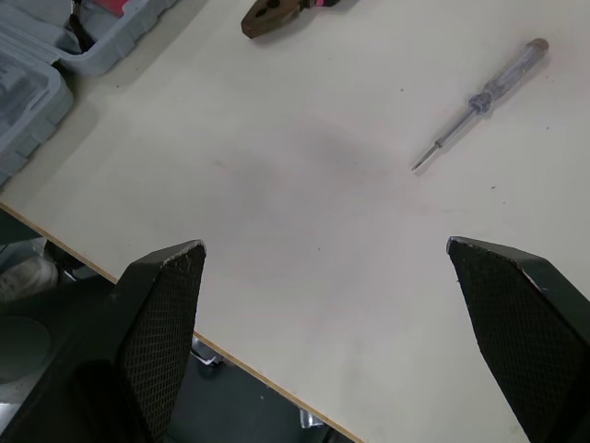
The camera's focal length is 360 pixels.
(1) Hey, which is nearer the camera, point 39,55 or point 463,221?
Solution: point 463,221
(2) Hey, which is nearer the camera, point 351,269 or point 210,37?
Solution: point 351,269
(3) Judging from the image, how far is point 210,37 from point 351,269, in millimetres? Number only.
Solution: 196
(4) Does point 164,182 fall at a range of less than 500 mm from the camera?
Solution: Yep
(5) Depth estimate for point 527,43, please. Answer in millimetres. Number only.
Solution: 238
